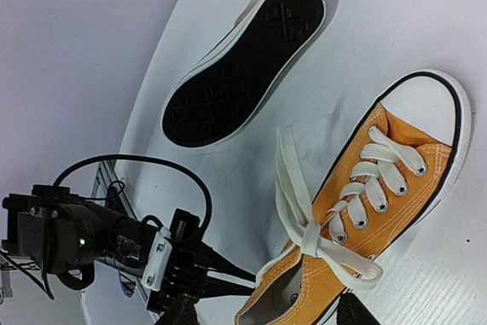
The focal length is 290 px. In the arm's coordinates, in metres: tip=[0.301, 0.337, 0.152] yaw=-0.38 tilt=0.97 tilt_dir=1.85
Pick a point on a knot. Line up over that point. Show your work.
Knot: at (311, 235)
Where the gripper would land: (400, 259)
Offset right in the image ≈ -0.033 m
Offset up in the image ≈ 0.024 m
Image right, in the arm's axes = (cos(yaw), sin(yaw)) = (cos(-0.38), sin(-0.38)) = (0.929, -0.371)
Image up, in the arm's axes = (-sin(yaw), cos(yaw)) = (0.371, 0.929)
Move = offset right · image right + offset up · image up = -0.033 · (0.929, -0.371) + 0.024 · (0.371, 0.929) = (-0.022, 0.035) m
New position = tip + move = (0.301, 0.337) + (-0.022, 0.035) = (0.279, 0.372) m
Length of the move = √((-0.022)² + 0.035²) = 0.041 m
Lined up before moving (within 0.02 m)? 0.041 ≥ 0.02, so no
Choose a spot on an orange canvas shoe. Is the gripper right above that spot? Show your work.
Orange canvas shoe: at (398, 163)
Where the gripper would land: (400, 259)
Offset right in the image ≈ 0.018 m
Offset up in the image ≈ 0.066 m
Image right, in the arm's axes = (cos(yaw), sin(yaw)) = (cos(-0.38), sin(-0.38)) = (0.929, -0.371)
Image up, in the arm's axes = (-sin(yaw), cos(yaw)) = (0.371, 0.929)
Move = offset right · image right + offset up · image up = 0.018 · (0.929, -0.371) + 0.066 · (0.371, 0.929) = (0.041, 0.055) m
New position = tip + move = (0.301, 0.337) + (0.041, 0.055) = (0.342, 0.392) m
Length of the move = √(0.041² + 0.055²) = 0.069 m
Lined up (within 0.02 m)? 0.069 ≥ 0.02, so no
